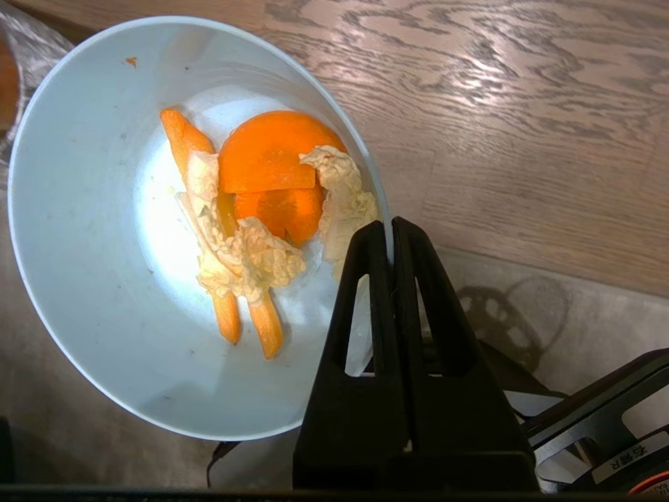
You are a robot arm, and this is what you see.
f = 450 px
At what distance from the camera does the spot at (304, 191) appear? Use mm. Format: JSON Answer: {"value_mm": 147}
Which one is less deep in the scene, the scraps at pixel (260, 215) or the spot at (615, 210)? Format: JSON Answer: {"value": "scraps at pixel (260, 215)"}
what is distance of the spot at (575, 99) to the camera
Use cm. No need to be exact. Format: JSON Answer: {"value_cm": 62}
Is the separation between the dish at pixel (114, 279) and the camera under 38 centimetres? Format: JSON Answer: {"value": true}
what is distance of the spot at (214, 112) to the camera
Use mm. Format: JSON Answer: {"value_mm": 159}
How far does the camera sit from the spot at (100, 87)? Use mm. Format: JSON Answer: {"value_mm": 137}
